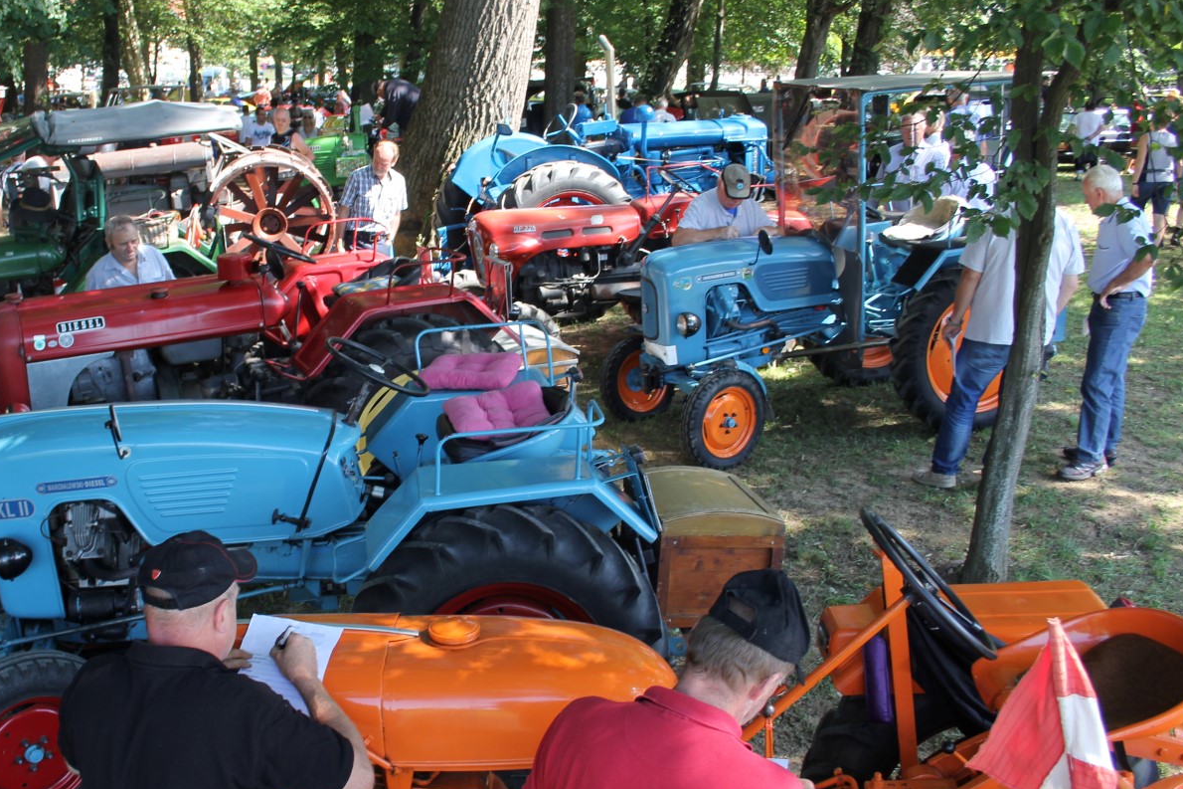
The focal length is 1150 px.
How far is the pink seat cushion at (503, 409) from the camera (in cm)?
413.3
